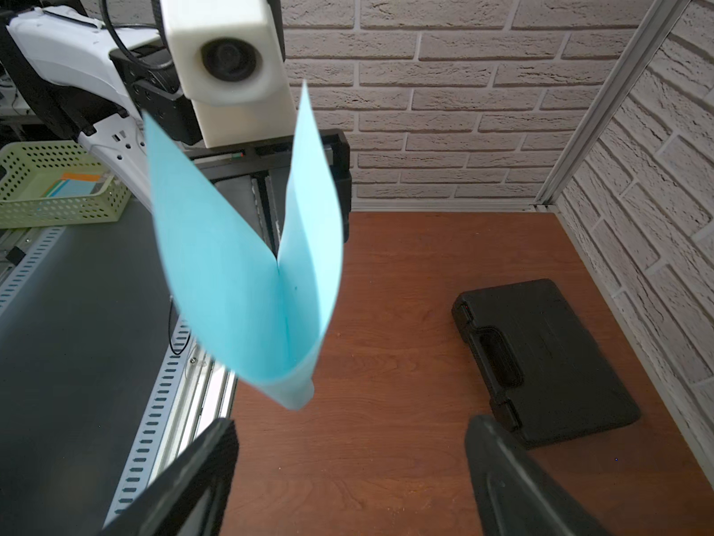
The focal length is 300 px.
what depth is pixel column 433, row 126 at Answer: 679 millimeters.
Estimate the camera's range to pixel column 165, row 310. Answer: 581 millimeters.
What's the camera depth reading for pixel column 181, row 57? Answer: 98 millimeters.
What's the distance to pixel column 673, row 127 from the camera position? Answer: 515 millimeters.
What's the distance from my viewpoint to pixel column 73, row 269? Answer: 632 millimeters.
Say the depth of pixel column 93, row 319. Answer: 568 millimeters.
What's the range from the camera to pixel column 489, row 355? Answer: 499 millimeters.
